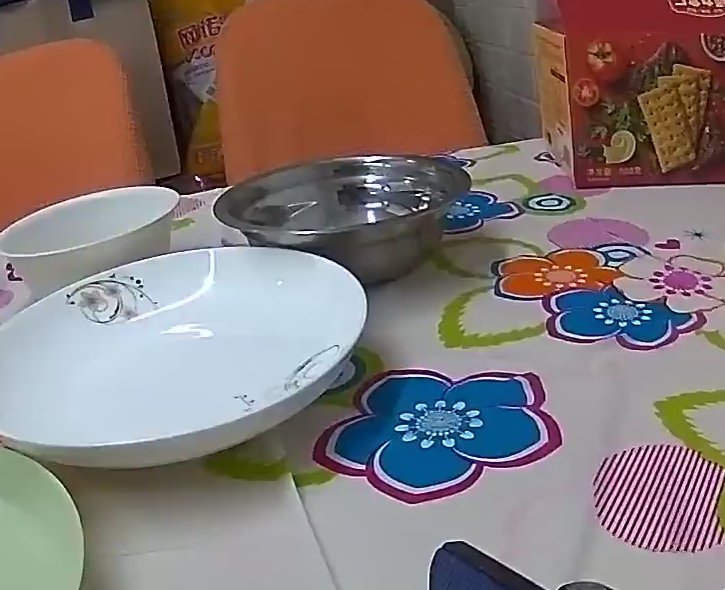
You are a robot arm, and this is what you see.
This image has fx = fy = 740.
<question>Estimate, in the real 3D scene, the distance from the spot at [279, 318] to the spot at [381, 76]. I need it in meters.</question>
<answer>The spot at [279, 318] and the spot at [381, 76] sit about 0.738 meters from each other.</answer>
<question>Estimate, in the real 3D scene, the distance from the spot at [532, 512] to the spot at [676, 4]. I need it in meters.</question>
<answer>The spot at [532, 512] and the spot at [676, 4] sit about 0.397 meters from each other.</answer>
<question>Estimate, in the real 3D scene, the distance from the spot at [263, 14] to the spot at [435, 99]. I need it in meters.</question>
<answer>The spot at [263, 14] and the spot at [435, 99] sit about 0.265 meters from each other.</answer>
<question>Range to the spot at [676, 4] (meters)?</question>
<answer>Relative to the camera, the spot at [676, 4] sits at a depth of 0.461 meters.</answer>
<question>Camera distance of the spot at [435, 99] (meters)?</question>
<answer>The spot at [435, 99] appears at a camera distance of 1.019 meters.</answer>
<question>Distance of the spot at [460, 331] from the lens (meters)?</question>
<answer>The spot at [460, 331] has a depth from the camera of 0.336 meters.</answer>
